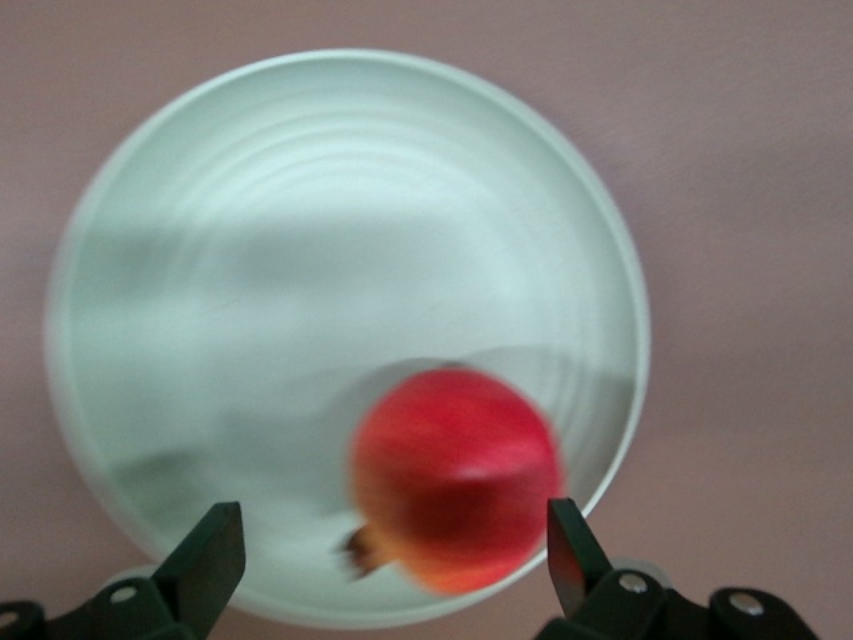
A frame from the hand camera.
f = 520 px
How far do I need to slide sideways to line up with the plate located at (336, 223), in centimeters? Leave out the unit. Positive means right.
-2.6
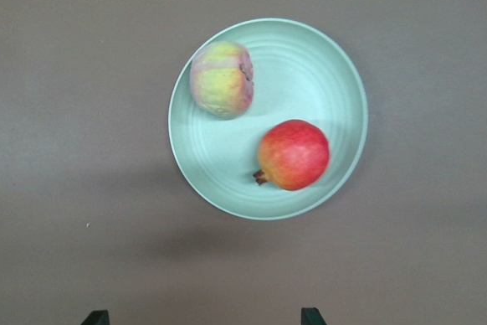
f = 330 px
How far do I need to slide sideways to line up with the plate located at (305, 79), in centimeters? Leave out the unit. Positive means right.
+10.4
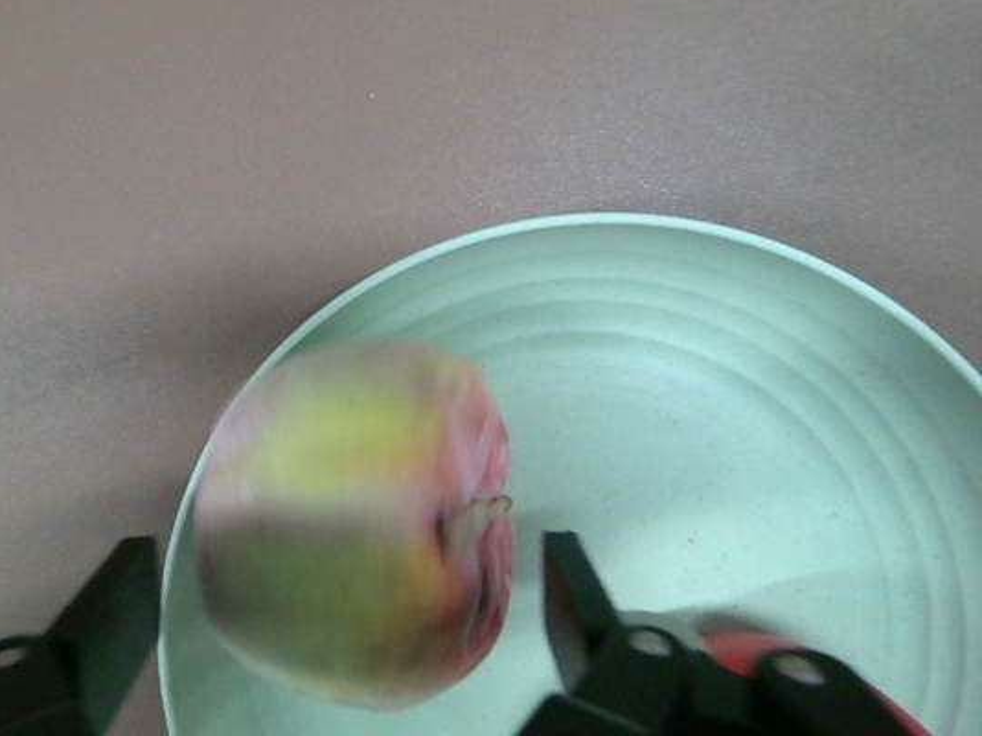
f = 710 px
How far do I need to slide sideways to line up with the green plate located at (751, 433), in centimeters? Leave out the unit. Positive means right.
+10.5
